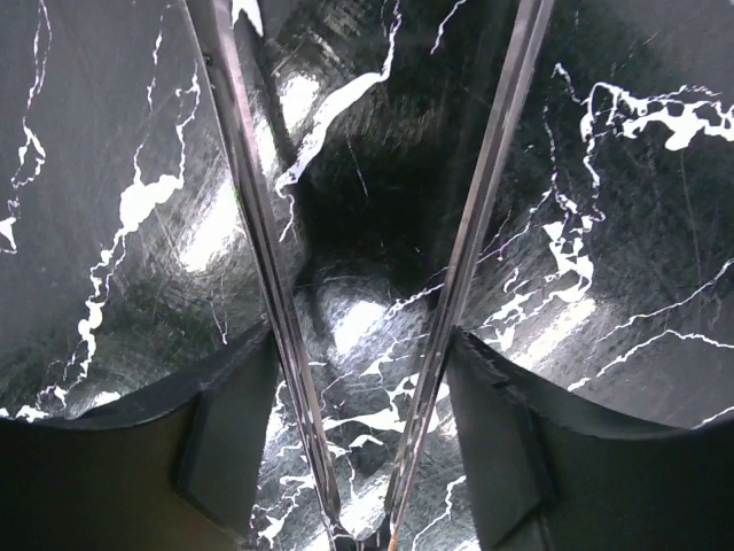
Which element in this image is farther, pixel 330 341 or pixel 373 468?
pixel 373 468

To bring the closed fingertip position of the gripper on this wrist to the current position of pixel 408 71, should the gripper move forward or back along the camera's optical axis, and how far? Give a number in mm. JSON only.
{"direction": "back", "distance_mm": 19}

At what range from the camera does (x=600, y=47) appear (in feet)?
0.412

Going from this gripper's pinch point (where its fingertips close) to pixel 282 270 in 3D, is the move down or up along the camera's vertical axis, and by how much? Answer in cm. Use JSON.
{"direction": "up", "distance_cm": 2.3}

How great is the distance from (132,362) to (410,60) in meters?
0.152

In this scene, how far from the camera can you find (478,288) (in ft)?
0.515

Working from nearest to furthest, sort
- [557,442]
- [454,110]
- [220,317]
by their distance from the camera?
1. [557,442]
2. [454,110]
3. [220,317]

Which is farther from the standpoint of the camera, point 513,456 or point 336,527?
point 336,527

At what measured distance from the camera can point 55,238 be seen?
0.517 ft

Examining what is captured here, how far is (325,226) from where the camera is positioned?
0.495 feet

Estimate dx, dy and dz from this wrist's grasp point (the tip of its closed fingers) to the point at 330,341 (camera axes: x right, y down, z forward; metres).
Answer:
(-0.012, 0.004, 0.020)

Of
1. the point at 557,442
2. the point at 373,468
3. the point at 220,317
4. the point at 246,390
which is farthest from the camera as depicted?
the point at 373,468

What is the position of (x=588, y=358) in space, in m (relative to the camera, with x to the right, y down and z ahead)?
(0.082, 0.030, 0.166)

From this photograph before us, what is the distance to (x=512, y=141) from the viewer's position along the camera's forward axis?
0.450 ft

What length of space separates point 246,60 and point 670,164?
0.133 m

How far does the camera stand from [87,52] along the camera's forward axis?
13.3 cm

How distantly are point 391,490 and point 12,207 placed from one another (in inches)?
7.30

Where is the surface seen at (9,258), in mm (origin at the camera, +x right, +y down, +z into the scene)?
(-132, -8, 162)

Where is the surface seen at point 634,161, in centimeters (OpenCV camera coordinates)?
(8.3, -3.7, 13.8)

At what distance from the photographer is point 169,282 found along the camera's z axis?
162mm

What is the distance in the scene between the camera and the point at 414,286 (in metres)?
0.158

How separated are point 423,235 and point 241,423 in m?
0.082

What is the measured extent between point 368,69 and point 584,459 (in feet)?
0.379

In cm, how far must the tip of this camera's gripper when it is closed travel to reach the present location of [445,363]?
3.9

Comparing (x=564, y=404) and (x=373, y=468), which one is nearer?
(x=564, y=404)

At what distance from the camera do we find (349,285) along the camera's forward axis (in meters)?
0.159

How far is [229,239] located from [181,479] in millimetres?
95
